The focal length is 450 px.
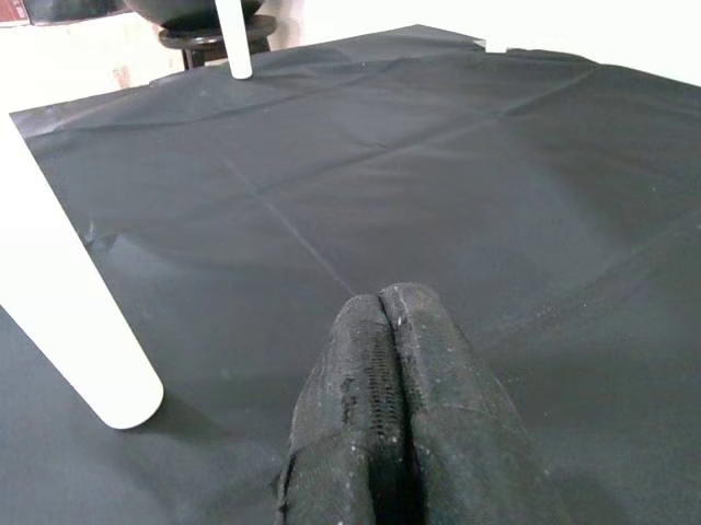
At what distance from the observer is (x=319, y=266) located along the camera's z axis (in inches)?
11.21

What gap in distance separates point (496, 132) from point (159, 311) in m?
0.34

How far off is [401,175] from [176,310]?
0.21 m

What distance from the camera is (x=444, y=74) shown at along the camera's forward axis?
56.1 centimetres

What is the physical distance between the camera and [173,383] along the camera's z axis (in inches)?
8.55

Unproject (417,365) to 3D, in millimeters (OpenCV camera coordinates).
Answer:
(10, 16, 68)

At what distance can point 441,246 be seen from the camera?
0.30 m

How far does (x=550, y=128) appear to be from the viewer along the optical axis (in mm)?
434

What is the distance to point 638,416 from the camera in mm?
201

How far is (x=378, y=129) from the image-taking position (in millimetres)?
445

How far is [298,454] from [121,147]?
0.45m

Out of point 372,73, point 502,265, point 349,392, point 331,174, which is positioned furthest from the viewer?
point 372,73

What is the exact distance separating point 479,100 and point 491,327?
1.112ft

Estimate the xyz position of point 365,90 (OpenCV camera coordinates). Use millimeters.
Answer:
(13, -203, 528)

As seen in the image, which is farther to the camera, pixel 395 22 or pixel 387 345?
pixel 395 22

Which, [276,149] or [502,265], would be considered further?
[276,149]

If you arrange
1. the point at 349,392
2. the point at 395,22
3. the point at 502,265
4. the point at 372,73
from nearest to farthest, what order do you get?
1. the point at 349,392
2. the point at 502,265
3. the point at 372,73
4. the point at 395,22

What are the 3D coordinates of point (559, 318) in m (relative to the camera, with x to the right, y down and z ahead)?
(0.113, 0.032, 0.246)

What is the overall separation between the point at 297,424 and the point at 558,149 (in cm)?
40.8

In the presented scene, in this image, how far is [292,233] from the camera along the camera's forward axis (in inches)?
12.33

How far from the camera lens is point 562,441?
0.19m

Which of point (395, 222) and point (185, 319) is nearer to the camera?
point (185, 319)

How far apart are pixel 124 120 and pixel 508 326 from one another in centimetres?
43.6
